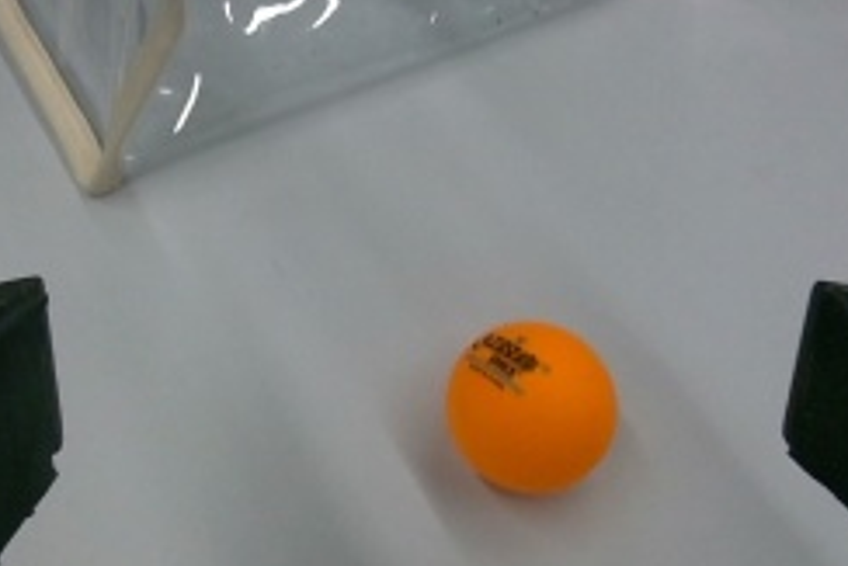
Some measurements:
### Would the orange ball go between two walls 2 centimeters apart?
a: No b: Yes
a: No

